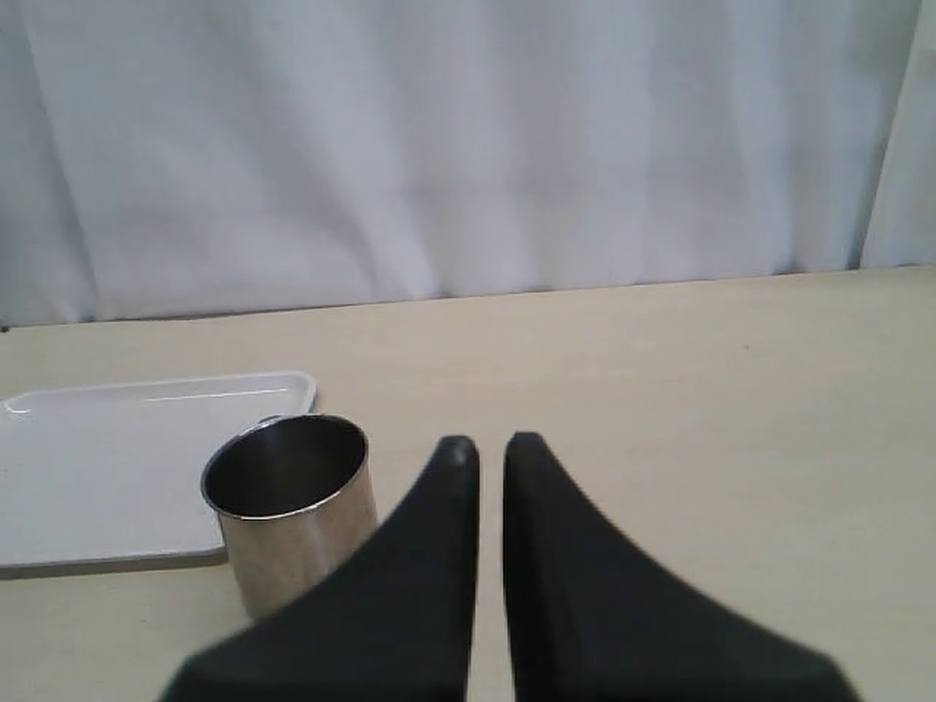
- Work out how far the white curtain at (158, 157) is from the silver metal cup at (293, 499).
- 15.9 inches
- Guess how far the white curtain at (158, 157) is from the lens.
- 26.3 inches
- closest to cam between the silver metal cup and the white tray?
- the silver metal cup
